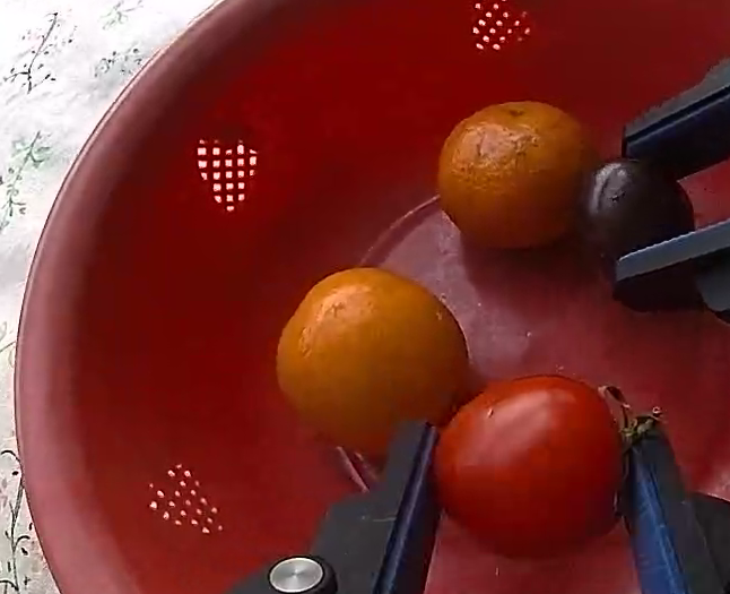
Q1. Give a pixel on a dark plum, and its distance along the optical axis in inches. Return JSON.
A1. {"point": [632, 209], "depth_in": 5.8}

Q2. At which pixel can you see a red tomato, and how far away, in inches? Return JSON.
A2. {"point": [530, 464], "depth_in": 4.2}

